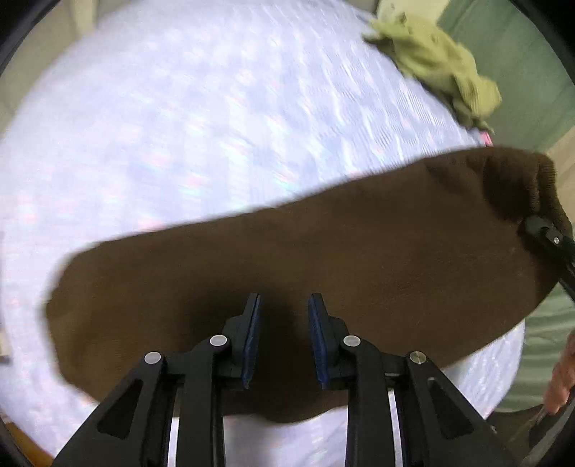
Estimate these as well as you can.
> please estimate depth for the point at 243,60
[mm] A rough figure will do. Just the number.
282
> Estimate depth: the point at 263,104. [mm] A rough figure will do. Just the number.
262
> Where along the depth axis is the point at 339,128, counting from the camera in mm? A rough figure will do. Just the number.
277
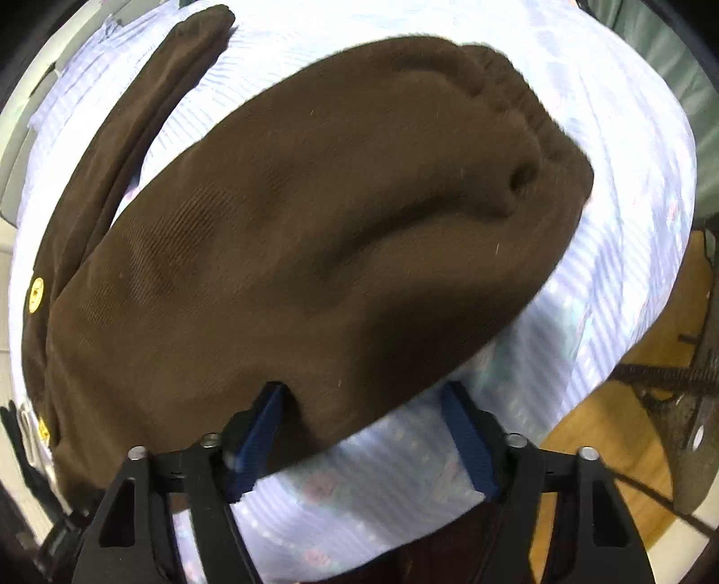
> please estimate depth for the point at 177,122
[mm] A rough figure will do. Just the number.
142
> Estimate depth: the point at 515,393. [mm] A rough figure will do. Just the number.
106
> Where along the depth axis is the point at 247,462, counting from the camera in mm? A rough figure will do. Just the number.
69
